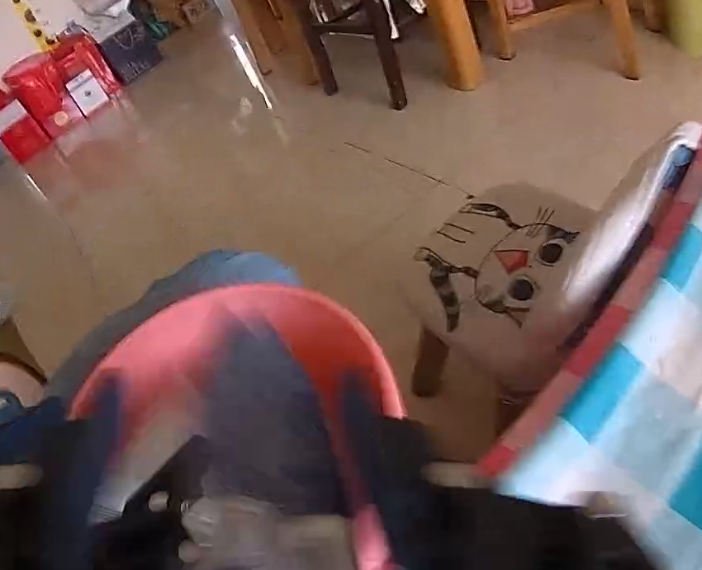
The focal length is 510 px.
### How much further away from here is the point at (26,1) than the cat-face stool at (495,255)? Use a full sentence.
Relative to the cat-face stool at (495,255), the point at (26,1) is further back by 5 feet.

